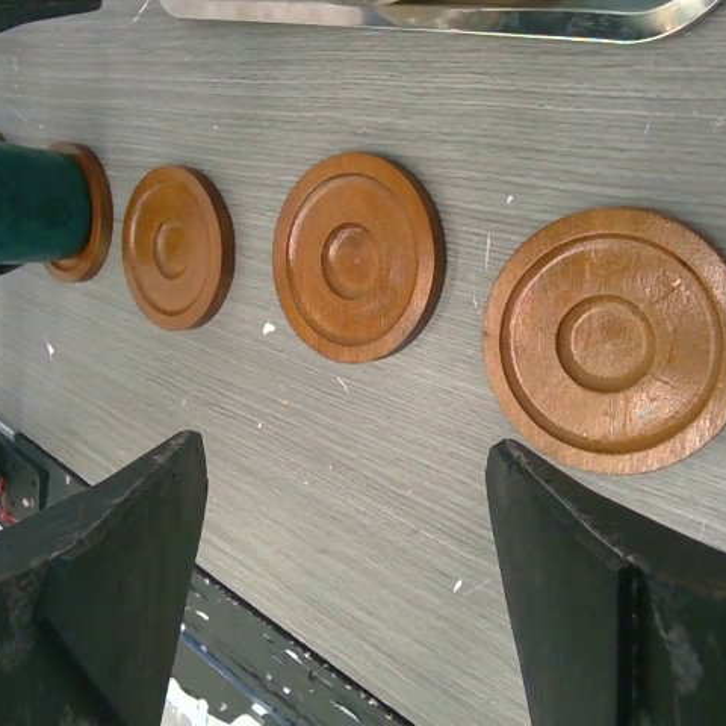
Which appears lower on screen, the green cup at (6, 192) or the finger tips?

the finger tips

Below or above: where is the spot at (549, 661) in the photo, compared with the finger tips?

below

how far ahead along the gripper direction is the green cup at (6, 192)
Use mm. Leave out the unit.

303

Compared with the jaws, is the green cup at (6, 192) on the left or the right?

left

